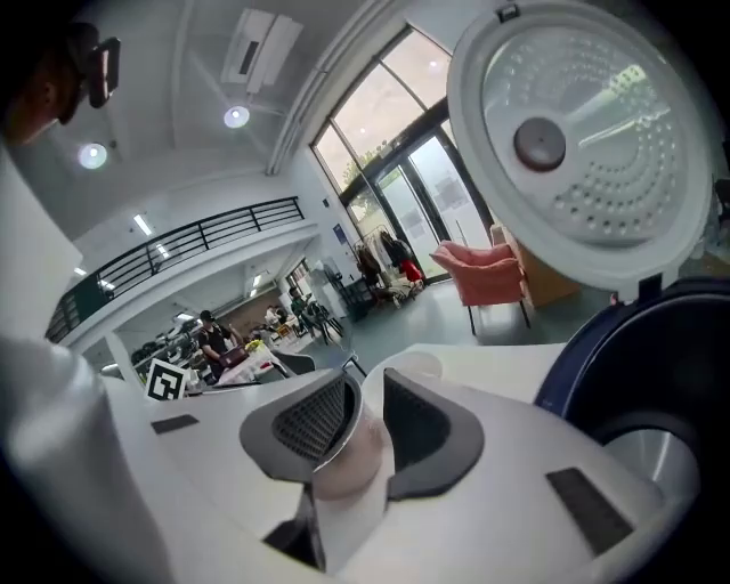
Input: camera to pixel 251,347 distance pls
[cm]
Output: Somewhere near 175.1 cm.
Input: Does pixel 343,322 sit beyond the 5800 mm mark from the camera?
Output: No.
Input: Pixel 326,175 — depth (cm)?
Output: Around 393.2 cm.
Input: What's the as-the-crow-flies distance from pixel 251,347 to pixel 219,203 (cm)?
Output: Straight line: 388.5 cm.
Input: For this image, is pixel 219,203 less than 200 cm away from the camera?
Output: No.
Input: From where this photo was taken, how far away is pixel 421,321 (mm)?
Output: 2318 mm.
